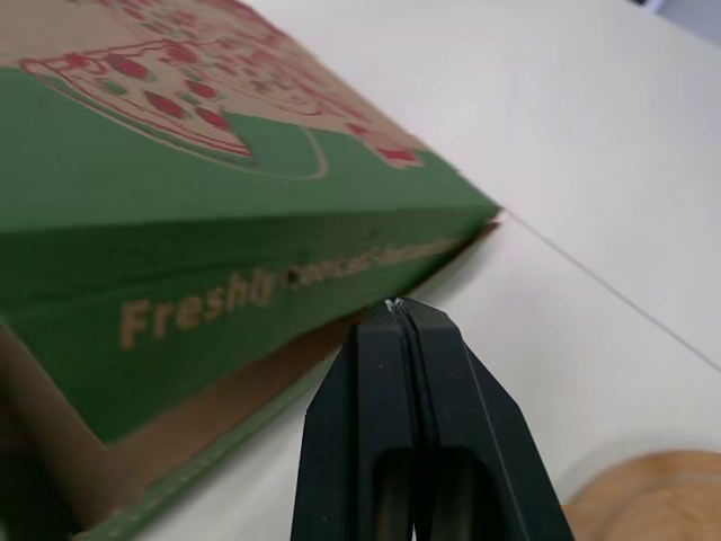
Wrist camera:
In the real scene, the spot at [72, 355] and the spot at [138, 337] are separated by 1.0 centimetres, point to point.
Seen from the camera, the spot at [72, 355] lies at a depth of 6.7 centimetres.
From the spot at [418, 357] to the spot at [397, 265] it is 8.8 centimetres.
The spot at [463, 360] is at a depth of 7.1 centimetres.
